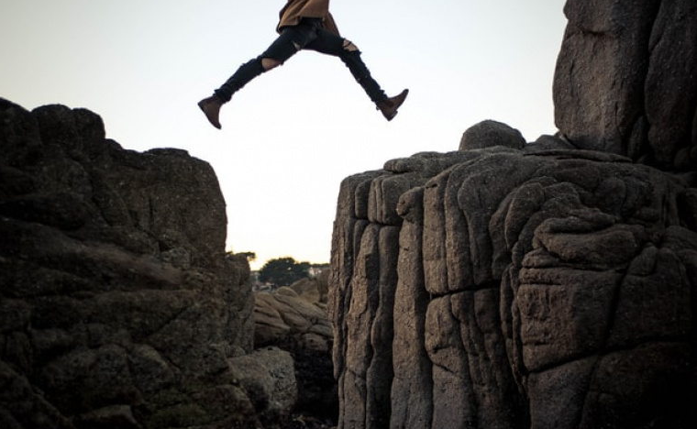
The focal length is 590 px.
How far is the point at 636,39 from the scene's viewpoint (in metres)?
10.7

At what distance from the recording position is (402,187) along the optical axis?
36.4 ft

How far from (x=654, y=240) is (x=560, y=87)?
542 cm

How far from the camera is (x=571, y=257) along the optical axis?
772 centimetres

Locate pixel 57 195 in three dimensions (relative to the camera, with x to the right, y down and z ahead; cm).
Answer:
(-266, -17, 543)

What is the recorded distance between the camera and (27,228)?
16.8 ft

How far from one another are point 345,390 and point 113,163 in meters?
7.30

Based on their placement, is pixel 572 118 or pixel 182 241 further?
pixel 572 118

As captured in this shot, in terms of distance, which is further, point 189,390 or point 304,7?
point 304,7

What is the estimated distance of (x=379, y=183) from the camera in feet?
37.4

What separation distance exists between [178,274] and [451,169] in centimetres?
523

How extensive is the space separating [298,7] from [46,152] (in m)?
5.41

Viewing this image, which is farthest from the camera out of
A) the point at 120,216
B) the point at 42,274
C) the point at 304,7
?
the point at 304,7

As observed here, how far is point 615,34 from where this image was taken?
1103 cm

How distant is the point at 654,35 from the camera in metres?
10.5

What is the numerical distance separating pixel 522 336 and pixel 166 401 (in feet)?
16.1

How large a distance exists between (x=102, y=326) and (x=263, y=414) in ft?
24.8

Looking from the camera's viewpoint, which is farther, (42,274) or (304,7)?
(304,7)

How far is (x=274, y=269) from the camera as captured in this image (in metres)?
59.3

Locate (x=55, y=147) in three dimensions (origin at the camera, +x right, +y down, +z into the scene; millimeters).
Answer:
(-2855, -657, 5786)

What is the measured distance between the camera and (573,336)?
24.7 ft

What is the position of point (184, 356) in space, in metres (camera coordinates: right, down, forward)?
(-1.48, 1.28, 5.35)

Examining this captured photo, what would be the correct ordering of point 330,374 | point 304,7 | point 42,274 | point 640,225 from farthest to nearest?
point 330,374, point 304,7, point 640,225, point 42,274
